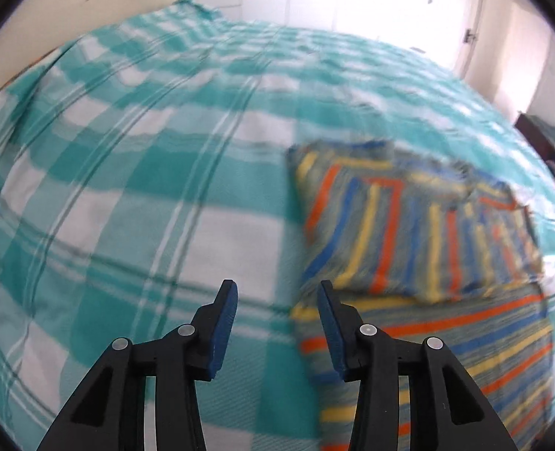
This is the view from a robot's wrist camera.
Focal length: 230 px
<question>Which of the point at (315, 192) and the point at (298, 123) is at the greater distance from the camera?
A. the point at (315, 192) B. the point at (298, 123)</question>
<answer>B</answer>
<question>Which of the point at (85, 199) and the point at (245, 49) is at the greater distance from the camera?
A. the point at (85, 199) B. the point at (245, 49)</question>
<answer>B</answer>
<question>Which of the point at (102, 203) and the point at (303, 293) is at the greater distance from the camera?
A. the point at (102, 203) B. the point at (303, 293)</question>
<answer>A</answer>
